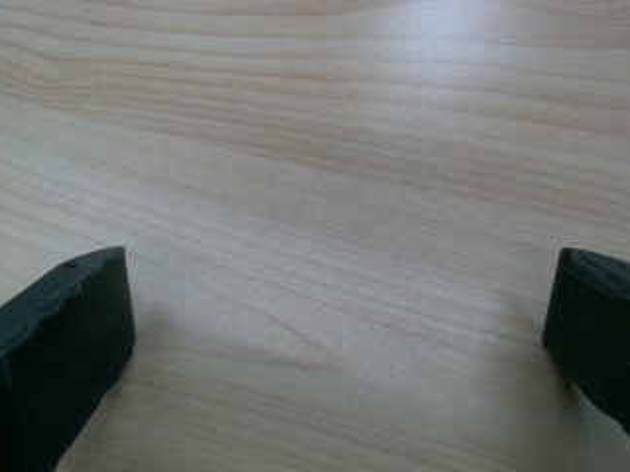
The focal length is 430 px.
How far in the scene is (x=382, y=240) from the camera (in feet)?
0.356

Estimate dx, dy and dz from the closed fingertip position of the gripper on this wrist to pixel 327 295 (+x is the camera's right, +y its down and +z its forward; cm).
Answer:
(-0.2, 0.8, -1.1)

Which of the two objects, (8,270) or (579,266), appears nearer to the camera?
(579,266)

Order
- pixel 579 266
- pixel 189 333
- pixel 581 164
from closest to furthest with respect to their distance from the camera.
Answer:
1. pixel 579 266
2. pixel 189 333
3. pixel 581 164

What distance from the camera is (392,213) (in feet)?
0.367

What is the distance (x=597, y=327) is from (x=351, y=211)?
0.059 metres

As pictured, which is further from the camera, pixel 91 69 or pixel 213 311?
pixel 91 69

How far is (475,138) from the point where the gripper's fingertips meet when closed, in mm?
54

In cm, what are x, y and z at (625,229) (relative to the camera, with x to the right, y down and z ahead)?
(8.0, -0.2, 11.2)

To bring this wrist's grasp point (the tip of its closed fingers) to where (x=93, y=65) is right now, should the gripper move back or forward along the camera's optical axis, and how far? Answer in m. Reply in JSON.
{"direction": "forward", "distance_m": 0.021}

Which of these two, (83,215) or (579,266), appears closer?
(579,266)

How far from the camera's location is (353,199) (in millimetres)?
113

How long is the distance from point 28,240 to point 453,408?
109 mm

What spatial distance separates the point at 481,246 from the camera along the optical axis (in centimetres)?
10.8

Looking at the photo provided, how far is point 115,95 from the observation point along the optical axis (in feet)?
0.419

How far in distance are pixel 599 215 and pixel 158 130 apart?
12.2 cm

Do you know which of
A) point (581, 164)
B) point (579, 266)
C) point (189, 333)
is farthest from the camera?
point (581, 164)

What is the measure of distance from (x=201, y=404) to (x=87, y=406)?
0.026 meters

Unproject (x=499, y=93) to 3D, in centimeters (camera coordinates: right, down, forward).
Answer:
(5.6, -4.4, 13.2)

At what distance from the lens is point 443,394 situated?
92 millimetres

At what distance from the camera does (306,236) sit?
0.356 ft

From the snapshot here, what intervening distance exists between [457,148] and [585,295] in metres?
0.060

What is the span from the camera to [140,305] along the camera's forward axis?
0.325 feet

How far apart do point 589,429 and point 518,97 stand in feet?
0.303

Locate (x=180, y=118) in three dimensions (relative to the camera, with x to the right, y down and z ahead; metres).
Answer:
(-0.040, -0.034, 0.124)

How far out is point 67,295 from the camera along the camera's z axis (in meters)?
0.064

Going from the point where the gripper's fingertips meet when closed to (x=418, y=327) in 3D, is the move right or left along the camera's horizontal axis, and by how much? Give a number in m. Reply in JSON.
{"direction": "right", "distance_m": 0.018}
